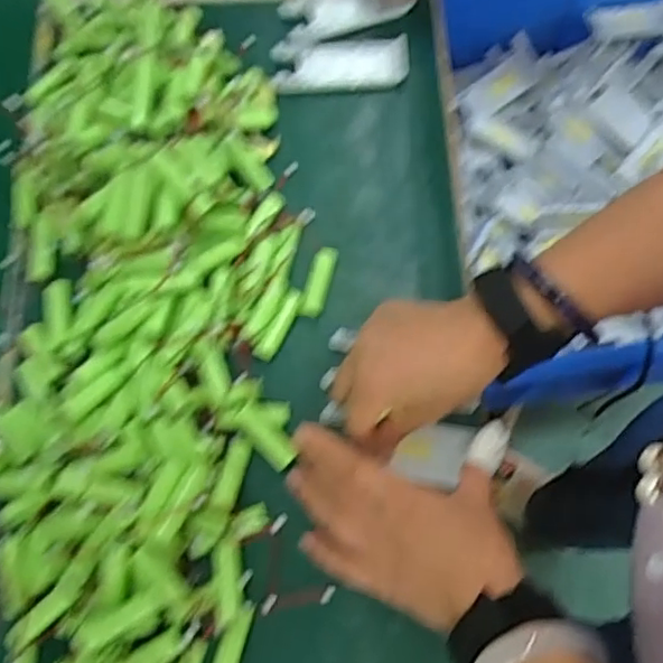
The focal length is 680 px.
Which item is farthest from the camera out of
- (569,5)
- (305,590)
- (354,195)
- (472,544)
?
(569,5)

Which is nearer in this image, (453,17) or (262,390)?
(262,390)

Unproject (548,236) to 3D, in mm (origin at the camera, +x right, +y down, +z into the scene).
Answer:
(216, -94, 669)

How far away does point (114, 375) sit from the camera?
0.462 m

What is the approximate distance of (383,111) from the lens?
0.560m

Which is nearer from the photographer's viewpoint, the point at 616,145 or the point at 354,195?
the point at 354,195

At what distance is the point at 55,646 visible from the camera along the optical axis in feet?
1.395

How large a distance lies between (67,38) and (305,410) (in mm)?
388

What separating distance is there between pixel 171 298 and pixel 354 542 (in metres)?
0.203

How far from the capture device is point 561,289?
1.220 ft

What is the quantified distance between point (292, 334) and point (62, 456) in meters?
0.170

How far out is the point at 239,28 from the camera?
591mm

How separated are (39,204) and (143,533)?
0.909ft

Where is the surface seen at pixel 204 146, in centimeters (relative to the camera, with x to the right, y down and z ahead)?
(-9.4, -13.7, 50.5)

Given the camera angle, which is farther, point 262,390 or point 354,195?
point 354,195

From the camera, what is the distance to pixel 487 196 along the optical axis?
2.384 feet

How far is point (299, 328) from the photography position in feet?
1.600

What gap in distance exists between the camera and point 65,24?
1.952ft

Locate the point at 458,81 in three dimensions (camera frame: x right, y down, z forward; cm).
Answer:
(14.1, -27.7, 74.4)

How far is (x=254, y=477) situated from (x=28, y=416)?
168mm

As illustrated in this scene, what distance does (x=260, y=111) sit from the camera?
54.7cm

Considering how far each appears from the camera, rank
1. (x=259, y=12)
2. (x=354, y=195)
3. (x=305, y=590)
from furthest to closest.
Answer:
(x=259, y=12) → (x=354, y=195) → (x=305, y=590)

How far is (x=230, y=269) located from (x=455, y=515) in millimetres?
230
